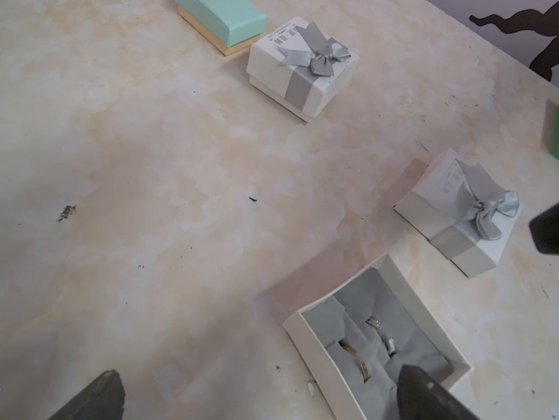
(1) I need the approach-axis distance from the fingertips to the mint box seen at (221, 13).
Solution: Around 261 mm
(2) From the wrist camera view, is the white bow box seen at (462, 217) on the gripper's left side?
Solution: No
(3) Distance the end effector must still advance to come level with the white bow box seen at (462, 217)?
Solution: Around 130 mm
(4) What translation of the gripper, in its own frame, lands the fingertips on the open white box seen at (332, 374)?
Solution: Right 40 mm, down 47 mm and forward 40 mm
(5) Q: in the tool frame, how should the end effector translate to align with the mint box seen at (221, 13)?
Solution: Left 34 mm and up 130 mm
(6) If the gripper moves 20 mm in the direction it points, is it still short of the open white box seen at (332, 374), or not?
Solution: Yes
